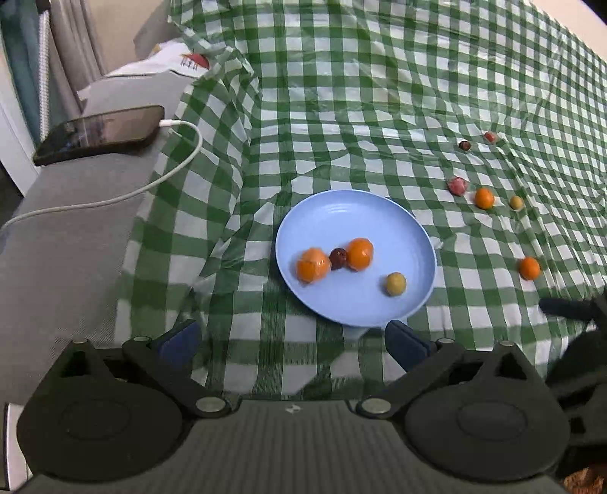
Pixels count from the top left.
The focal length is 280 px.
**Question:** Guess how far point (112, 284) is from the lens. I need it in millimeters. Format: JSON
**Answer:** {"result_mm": 172}

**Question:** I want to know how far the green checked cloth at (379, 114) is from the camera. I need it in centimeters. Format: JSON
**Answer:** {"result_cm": 54.1}

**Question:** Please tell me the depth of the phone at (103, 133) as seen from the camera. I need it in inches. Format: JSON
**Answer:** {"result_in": 9.0}

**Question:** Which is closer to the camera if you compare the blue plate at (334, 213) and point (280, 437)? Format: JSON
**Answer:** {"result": "point (280, 437)"}

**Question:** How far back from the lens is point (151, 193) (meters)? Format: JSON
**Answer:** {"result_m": 0.241}

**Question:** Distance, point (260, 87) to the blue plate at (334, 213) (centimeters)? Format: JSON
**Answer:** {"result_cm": 36.1}

